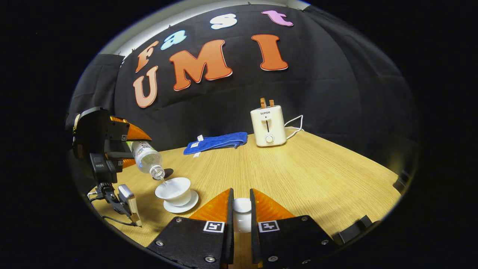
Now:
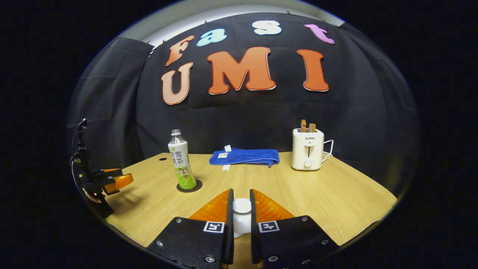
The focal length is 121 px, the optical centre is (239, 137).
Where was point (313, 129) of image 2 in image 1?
[271, 104]
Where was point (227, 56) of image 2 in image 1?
[186, 54]
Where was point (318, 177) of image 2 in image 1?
[283, 152]
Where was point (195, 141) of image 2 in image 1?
[171, 137]
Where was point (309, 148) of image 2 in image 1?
[267, 122]
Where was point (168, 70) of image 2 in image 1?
[138, 77]
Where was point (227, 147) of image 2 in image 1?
[200, 137]
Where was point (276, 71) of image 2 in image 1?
[233, 59]
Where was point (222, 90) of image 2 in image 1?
[185, 85]
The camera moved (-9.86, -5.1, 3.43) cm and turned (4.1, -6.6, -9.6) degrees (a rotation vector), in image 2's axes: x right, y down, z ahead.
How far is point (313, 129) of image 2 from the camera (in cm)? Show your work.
Match in image 1: (271, 104)
Lens distortion: too large to triangulate
Estimated depth ≈ 44.0 cm
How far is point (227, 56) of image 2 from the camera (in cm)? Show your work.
Match in image 1: (186, 54)
Lens distortion: too large to triangulate
Estimated depth ≈ 58.6 cm
